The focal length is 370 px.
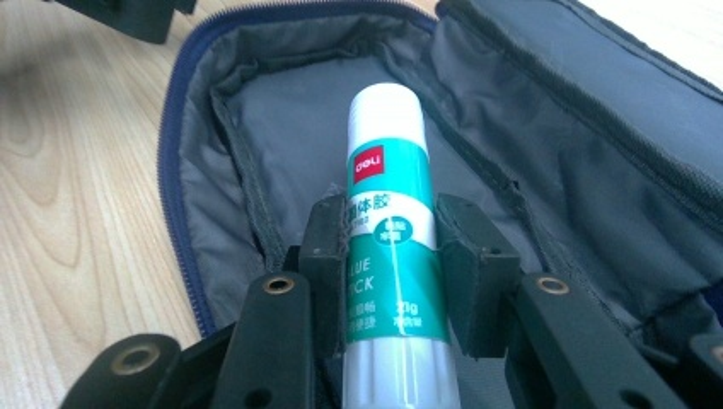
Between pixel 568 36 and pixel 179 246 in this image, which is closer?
pixel 179 246

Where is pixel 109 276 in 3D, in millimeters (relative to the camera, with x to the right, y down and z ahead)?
(-99, 29, 145)

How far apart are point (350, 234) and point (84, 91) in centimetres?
20.9

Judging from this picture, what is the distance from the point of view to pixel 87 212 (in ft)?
0.536

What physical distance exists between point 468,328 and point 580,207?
0.087 meters

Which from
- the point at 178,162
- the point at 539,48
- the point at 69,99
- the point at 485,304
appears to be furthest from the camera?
the point at 69,99

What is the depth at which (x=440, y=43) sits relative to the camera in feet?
0.608

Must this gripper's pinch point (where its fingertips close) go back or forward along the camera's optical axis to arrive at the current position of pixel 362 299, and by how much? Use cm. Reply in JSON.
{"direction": "back", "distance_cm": 3.1}

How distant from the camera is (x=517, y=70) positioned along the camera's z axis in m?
0.158

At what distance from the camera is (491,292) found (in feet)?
0.239

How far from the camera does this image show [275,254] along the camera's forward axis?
0.435 ft

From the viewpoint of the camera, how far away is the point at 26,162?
0.597 feet

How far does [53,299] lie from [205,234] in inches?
2.88

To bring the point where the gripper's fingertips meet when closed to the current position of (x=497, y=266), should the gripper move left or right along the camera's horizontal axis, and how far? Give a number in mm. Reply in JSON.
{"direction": "right", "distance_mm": 18}

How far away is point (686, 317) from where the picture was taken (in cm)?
10.6

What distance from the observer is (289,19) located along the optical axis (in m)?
0.173

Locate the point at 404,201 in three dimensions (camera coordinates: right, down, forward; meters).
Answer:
(0.011, -0.001, 0.093)

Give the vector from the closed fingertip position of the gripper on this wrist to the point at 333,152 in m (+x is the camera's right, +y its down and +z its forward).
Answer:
(-0.021, -0.029, 0.053)

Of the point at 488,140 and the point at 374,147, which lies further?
the point at 488,140

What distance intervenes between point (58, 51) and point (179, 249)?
215 millimetres

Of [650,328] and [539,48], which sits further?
[539,48]

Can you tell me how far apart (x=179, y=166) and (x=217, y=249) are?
0.109ft

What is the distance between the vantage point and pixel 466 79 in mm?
177

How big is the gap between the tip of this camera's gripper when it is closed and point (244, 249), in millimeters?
54

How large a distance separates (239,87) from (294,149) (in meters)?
0.049

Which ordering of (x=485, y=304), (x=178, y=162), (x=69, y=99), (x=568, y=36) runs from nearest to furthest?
(x=485, y=304), (x=178, y=162), (x=568, y=36), (x=69, y=99)

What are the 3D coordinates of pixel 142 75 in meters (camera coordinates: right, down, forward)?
(-0.129, -0.076, 0.217)
